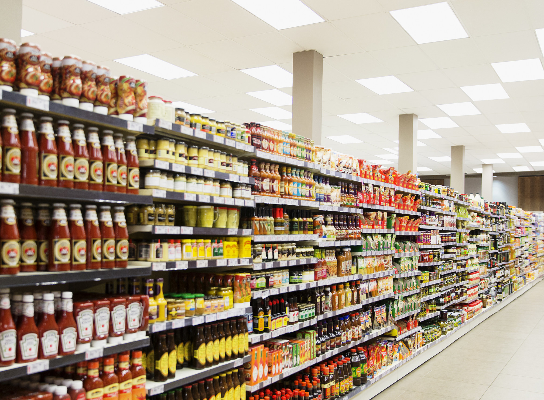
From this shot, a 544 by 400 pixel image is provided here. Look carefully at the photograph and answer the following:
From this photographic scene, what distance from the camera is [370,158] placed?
1545 cm

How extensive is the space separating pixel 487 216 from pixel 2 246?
11.5m

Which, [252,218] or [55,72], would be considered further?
[252,218]

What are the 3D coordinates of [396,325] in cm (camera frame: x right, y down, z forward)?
(169, 170, 625)

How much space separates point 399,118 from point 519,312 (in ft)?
18.3

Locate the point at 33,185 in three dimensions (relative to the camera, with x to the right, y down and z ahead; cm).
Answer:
(-106, -6, 205)

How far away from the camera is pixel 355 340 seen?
5.10 meters

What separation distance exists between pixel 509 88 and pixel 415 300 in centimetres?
385

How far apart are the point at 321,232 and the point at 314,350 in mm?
1132

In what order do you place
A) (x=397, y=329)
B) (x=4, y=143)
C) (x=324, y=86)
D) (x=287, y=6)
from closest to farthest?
(x=4, y=143), (x=287, y=6), (x=397, y=329), (x=324, y=86)

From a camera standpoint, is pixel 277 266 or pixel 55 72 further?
pixel 277 266

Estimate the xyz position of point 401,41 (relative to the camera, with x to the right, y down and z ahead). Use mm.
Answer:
(1609, -1965, 5715)

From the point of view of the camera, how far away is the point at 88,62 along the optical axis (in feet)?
7.77

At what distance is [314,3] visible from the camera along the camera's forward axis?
15.5 ft

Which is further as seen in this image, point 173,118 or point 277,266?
point 277,266

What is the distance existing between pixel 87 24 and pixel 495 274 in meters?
10.7

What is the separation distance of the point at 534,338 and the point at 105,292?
8.02 metres

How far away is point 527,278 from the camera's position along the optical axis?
15422 millimetres

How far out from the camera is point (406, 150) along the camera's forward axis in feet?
31.2

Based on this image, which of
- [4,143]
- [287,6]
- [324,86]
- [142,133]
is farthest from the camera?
[324,86]

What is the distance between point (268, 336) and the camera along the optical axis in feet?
12.2

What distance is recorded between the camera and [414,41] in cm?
570

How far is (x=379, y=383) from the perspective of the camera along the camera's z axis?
5.32 metres
